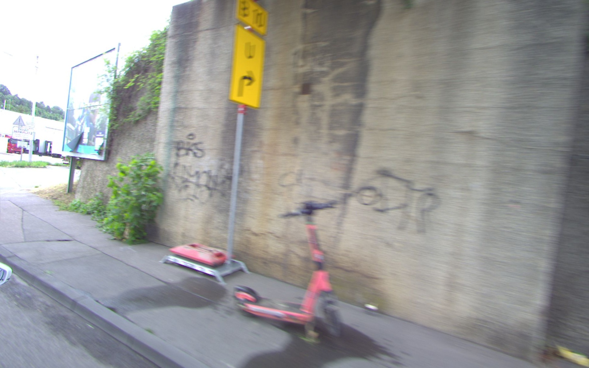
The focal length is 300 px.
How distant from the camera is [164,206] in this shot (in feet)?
17.5

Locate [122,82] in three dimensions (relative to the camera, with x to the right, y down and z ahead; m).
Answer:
(-4.14, -2.53, 7.22)

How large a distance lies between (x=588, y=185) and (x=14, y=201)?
11552mm

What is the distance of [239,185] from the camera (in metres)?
4.52

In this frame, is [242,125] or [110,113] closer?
[242,125]

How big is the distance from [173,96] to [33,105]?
2790cm

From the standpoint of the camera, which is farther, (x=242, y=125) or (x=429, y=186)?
(x=242, y=125)

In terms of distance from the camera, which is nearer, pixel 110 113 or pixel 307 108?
pixel 307 108

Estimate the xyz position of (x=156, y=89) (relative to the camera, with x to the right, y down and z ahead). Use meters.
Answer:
(-3.12, -2.21, 6.76)

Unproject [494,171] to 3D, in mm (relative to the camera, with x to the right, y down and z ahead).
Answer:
(1976, -197, 3014)

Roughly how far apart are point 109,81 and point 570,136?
27.8 ft

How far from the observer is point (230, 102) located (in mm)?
4009

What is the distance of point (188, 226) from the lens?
5.01m

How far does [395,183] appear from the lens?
3433 mm

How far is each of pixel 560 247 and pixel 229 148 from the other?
13.9 feet

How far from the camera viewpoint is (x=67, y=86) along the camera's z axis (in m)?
9.69

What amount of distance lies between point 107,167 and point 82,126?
2.24 metres

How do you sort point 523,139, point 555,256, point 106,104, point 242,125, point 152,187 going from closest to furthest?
point 523,139 → point 555,256 → point 242,125 → point 152,187 → point 106,104

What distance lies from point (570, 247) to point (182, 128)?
5437mm

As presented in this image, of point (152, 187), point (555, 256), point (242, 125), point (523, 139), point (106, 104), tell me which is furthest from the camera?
point (106, 104)

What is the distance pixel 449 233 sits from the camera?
3.18m

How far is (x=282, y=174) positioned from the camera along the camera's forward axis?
4.17 meters

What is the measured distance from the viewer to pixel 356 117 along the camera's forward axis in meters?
3.69
